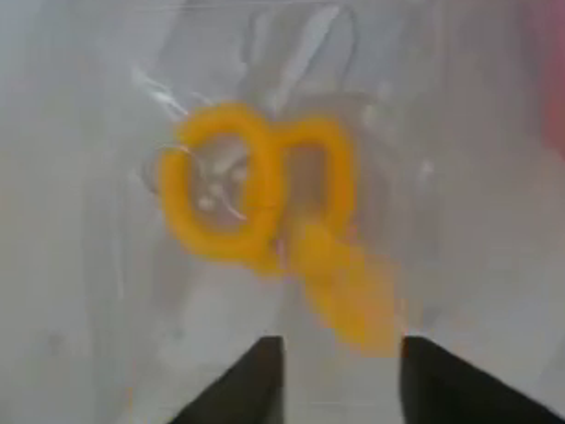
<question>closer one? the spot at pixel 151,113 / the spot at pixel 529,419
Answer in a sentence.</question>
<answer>Comparing the spot at pixel 151,113 and the spot at pixel 529,419, the smaller distance from the camera belongs to the spot at pixel 529,419.</answer>
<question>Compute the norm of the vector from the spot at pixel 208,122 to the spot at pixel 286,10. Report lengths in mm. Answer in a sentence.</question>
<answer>Going straight from the spot at pixel 208,122 to the spot at pixel 286,10 covers 47 millimetres.</answer>
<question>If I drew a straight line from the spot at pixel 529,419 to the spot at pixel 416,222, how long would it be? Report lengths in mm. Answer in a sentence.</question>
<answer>Measured in 3D, the distance from the spot at pixel 529,419 to the spot at pixel 416,222 is 152 millimetres.</answer>
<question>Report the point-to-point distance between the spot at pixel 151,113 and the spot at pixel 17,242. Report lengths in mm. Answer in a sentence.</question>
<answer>Between the spot at pixel 151,113 and the spot at pixel 17,242, the distance is 70 millimetres.</answer>
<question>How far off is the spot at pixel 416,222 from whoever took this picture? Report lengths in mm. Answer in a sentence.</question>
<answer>The z-distance from the camera to the spot at pixel 416,222 is 219 millimetres.</answer>
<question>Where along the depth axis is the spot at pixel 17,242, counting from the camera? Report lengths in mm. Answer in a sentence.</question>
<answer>In camera coordinates, the spot at pixel 17,242 has a depth of 222 millimetres.</answer>
